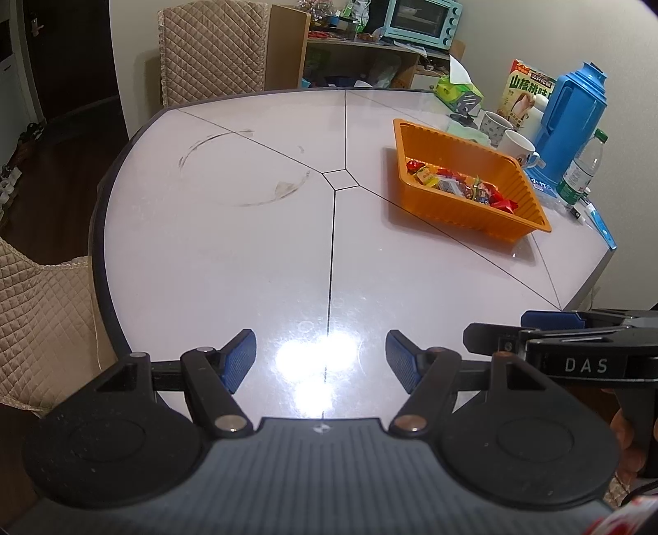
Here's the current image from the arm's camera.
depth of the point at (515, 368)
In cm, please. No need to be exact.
8 cm

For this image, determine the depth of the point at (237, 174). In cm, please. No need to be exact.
45 cm

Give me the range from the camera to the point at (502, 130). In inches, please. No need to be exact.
25 in

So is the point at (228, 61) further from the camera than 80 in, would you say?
no

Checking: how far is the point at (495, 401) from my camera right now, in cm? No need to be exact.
6 cm

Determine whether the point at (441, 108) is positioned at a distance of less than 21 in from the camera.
no

